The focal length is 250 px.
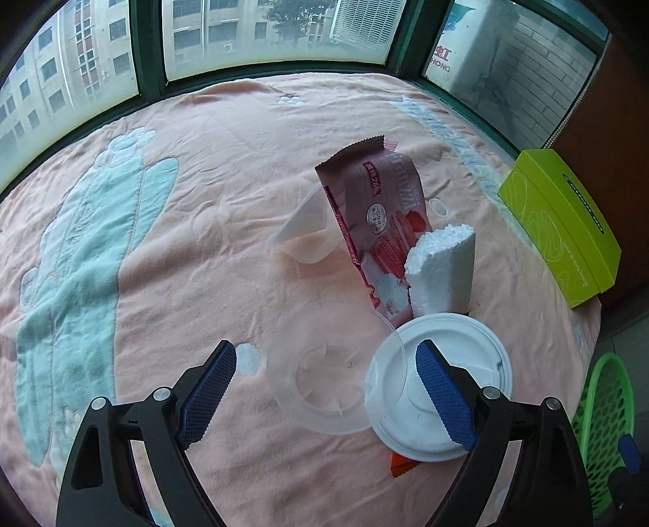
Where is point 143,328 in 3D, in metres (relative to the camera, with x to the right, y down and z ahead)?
(-0.129, 0.038, 0.142)

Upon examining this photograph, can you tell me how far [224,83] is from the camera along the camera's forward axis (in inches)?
12.03

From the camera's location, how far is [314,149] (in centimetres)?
25.6

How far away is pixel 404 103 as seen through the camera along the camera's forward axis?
388 mm

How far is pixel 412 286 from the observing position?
0.500 feet

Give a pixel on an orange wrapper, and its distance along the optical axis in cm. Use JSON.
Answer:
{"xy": [400, 466], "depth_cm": 12.4}

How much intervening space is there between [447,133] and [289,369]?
45.1 centimetres

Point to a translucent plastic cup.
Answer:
[304, 231]

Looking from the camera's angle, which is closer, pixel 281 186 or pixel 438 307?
pixel 438 307

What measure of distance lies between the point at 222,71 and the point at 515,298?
0.609 meters

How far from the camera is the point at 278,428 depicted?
0.426ft

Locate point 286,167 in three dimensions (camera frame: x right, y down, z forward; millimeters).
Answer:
(-38, -110, 235)

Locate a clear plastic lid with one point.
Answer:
(325, 373)

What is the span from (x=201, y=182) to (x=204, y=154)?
0.167 feet

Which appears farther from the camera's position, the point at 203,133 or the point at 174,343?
the point at 203,133

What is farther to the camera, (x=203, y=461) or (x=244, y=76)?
(x=244, y=76)

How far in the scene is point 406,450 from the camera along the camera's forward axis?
0.107m

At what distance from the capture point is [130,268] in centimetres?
15.6

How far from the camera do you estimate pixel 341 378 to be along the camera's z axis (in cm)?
15.1

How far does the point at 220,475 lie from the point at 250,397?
5.9cm

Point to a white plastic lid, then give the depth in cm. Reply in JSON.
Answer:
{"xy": [458, 349], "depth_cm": 12.1}

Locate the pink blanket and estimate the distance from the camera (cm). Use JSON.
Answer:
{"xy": [203, 203], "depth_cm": 19.8}

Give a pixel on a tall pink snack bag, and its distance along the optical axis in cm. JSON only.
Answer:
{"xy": [377, 211], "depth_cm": 15.0}
